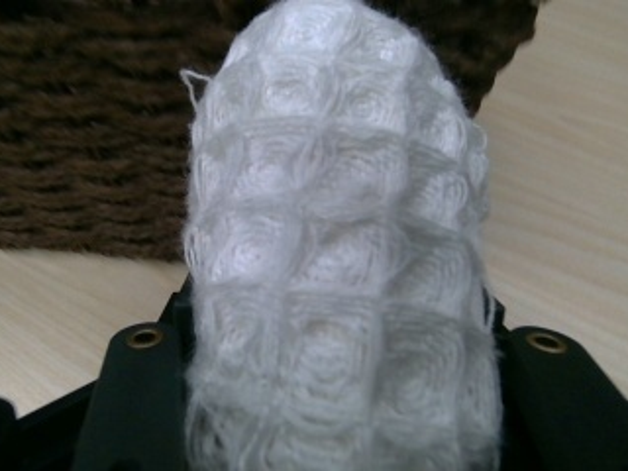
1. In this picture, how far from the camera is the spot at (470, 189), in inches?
2.9 inches.
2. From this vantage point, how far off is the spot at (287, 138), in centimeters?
6.7 centimeters.
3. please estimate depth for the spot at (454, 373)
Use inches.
2.5 inches.
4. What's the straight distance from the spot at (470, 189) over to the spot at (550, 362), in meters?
0.030 meters.
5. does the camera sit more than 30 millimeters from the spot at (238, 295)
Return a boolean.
True
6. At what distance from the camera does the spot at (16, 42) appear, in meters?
0.090 meters.
